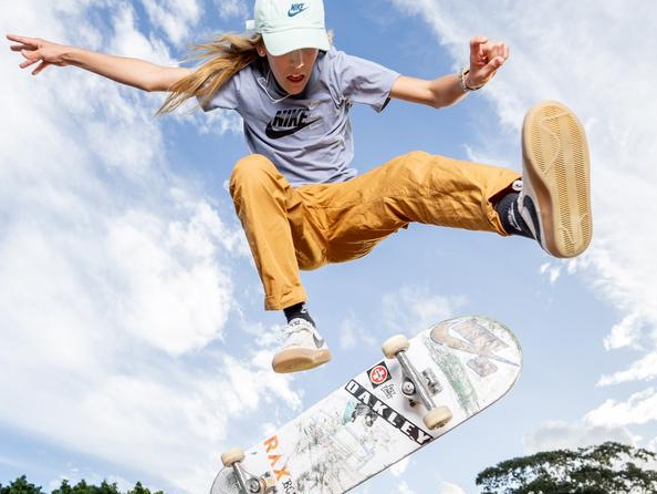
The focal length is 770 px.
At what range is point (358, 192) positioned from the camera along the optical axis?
13.1ft

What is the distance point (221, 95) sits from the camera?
427 centimetres

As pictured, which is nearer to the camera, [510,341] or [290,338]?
[290,338]

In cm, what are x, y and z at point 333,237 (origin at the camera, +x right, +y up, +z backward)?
(3, 5, -417)

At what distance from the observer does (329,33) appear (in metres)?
4.36

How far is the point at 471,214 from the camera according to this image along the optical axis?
356 centimetres

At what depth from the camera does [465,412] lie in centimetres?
447

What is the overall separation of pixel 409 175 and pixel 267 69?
1086 millimetres

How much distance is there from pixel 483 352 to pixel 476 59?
70.0 inches

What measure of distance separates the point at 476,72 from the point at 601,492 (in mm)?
17125

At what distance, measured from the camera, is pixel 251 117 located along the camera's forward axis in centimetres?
428

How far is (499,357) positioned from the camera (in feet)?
15.0

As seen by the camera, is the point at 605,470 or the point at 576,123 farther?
the point at 605,470

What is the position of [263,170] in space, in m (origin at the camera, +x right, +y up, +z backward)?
(-0.32, 0.38, -3.85)

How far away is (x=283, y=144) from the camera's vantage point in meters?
4.23

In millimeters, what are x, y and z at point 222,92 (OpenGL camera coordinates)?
(-584, 853, -4270)

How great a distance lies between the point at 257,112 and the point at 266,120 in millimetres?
64

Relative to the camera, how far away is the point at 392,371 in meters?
4.65

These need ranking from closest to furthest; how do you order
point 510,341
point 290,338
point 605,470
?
point 290,338
point 510,341
point 605,470

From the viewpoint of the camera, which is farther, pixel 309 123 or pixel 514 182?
pixel 309 123

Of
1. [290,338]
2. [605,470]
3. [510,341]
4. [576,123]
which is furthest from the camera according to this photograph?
[605,470]

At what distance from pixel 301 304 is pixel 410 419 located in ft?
3.67

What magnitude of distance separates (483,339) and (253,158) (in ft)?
5.99
